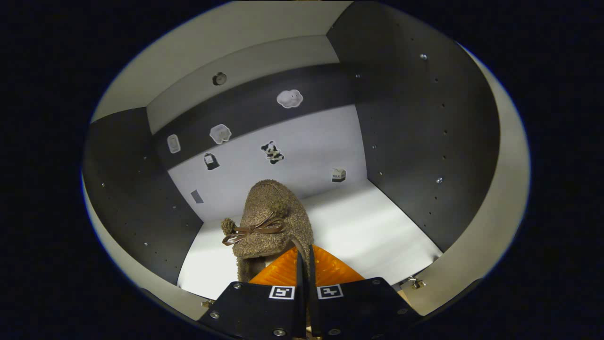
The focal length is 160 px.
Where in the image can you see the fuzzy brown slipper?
(272, 221)

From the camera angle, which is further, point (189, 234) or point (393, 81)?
point (189, 234)

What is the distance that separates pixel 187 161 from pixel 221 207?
0.16 m

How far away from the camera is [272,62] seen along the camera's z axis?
221mm

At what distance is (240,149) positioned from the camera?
0.978ft

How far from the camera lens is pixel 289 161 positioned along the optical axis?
32.8 cm

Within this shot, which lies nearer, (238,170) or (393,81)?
(393,81)

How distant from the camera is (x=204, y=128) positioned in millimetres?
259

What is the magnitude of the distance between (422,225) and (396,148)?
0.15m

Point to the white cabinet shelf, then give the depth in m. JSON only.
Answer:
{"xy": [377, 232], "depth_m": 0.222}

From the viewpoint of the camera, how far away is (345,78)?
250 mm

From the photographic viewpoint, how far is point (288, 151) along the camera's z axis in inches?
12.52

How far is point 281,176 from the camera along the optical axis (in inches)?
13.48

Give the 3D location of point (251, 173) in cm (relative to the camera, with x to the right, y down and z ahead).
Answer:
(-11.5, -0.2, 32.7)

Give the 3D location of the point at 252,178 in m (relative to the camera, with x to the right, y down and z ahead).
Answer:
(-0.115, 0.012, 0.333)

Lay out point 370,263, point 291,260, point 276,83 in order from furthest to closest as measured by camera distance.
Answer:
point 276,83 → point 370,263 → point 291,260

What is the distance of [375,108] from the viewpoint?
213 millimetres

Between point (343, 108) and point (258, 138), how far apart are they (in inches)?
7.58

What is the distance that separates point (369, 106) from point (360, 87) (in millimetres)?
44
